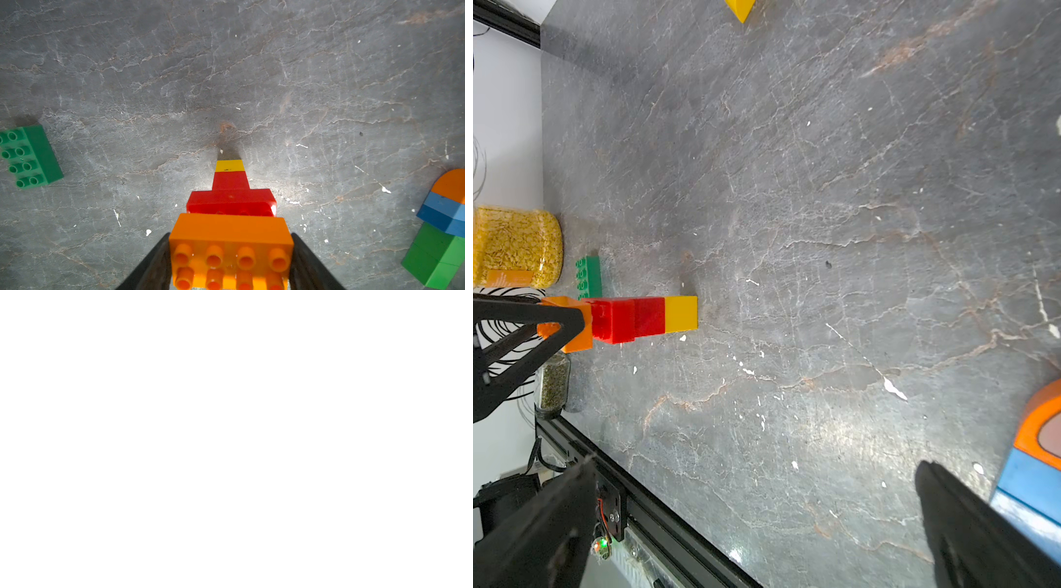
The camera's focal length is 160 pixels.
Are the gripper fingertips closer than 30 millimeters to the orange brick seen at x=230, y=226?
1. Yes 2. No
1
